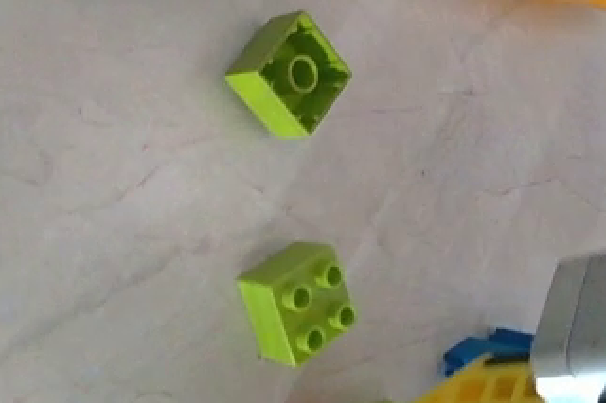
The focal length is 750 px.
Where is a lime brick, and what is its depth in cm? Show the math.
Pixel: (296, 296)
Edges: (281, 252), (315, 354)
Span in the image = sqrt((315 - 281)**2 + (354 - 252)**2) = 108 px
Physical span ~ 3.7 cm
Depth = focal length * physical span / span in the image = 750 * 3.7 / 108 = 25.7 cm
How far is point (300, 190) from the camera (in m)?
0.28
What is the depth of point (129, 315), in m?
0.24
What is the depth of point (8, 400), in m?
0.21
